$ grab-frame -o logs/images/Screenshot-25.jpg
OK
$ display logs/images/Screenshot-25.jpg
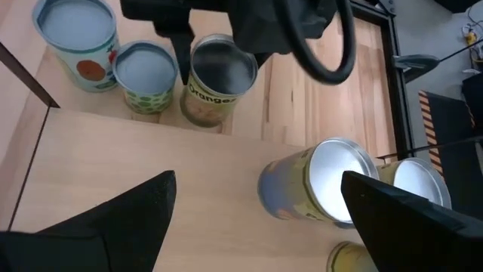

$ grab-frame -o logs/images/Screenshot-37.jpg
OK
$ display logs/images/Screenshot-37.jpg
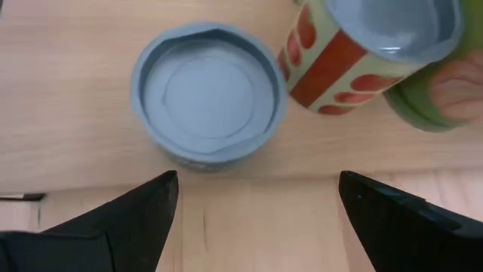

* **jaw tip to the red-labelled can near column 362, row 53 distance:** 0.064 m
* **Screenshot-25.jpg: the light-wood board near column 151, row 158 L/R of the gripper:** left
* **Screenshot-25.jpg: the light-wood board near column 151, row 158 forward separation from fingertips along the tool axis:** 0.125 m
